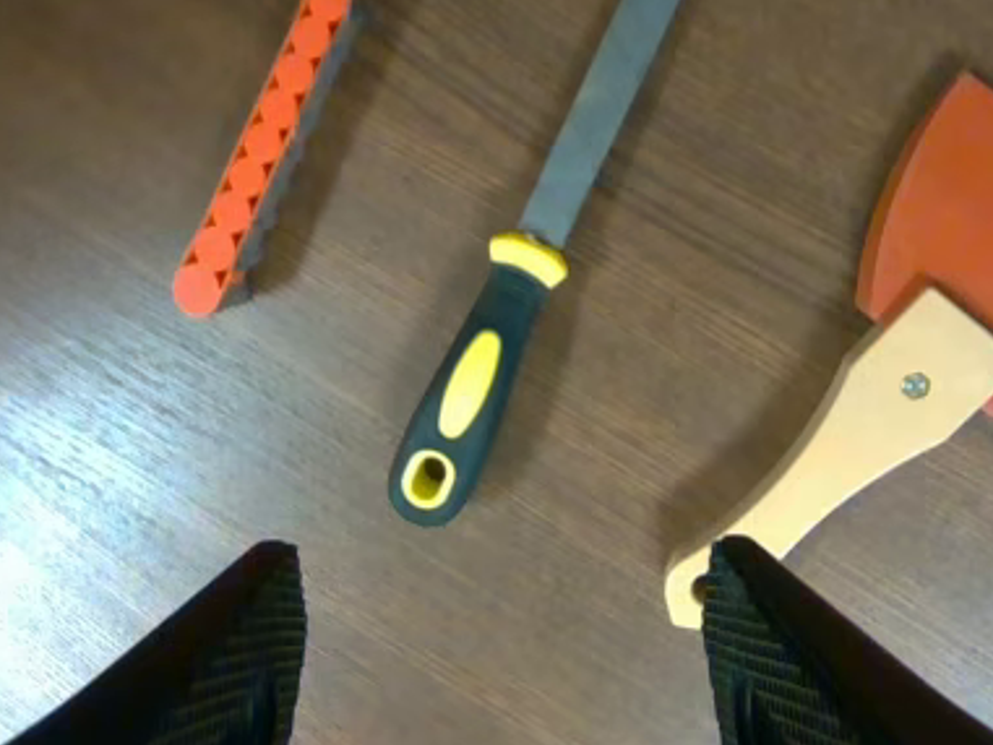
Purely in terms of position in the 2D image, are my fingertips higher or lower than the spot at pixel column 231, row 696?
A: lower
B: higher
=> B: higher
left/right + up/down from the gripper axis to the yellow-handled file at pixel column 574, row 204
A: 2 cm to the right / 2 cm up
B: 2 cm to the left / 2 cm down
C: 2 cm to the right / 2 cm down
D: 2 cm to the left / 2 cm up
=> C: 2 cm to the right / 2 cm down
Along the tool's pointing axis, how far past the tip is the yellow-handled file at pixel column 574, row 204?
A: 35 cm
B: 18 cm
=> B: 18 cm
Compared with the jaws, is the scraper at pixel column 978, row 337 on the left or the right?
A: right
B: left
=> A: right
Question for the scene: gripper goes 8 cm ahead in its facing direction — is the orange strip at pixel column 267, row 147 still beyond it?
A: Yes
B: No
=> A: Yes
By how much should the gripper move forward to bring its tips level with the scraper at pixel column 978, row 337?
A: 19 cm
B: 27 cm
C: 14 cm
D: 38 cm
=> C: 14 cm
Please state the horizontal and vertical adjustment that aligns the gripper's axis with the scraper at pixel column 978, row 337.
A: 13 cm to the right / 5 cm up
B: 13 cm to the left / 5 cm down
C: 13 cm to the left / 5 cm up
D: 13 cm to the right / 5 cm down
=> D: 13 cm to the right / 5 cm down
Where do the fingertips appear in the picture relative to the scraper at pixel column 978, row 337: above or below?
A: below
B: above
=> A: below
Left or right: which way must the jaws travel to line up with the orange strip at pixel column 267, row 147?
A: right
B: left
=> B: left
